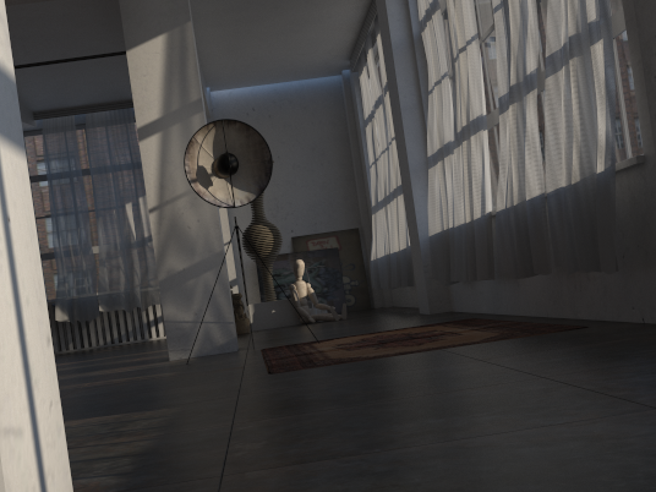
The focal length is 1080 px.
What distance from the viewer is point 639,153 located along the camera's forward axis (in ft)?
19.2

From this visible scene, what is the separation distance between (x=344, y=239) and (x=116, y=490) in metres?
15.8

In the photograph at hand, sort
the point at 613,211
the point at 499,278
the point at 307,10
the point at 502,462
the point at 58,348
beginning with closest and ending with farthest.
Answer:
the point at 502,462 → the point at 613,211 → the point at 499,278 → the point at 307,10 → the point at 58,348

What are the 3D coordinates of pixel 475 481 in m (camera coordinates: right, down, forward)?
(0.29, 0.46, 2.11)

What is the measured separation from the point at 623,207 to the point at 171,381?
2812 mm

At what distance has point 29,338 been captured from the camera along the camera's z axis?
150 cm

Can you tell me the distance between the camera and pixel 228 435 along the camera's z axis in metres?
3.43

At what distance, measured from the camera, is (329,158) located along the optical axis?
1844 centimetres

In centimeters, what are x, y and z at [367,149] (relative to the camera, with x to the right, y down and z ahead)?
(61, -148, 1680)

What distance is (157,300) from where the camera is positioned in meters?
17.2

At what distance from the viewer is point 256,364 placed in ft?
23.1

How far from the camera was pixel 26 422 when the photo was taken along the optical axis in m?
1.41

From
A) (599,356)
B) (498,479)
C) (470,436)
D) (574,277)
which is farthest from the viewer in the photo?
(574,277)

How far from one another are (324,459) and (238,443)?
60cm

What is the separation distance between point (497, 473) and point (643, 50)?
3.31 meters

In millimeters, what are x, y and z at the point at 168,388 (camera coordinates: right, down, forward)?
(-876, 783, 5924)

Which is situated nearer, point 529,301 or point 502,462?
point 502,462

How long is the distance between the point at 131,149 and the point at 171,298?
907 centimetres

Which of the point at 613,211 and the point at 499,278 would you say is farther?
the point at 499,278

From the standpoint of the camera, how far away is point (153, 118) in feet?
30.8

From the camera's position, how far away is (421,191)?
1160cm

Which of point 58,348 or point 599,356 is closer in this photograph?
point 599,356

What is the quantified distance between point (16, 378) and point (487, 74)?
7.98 metres
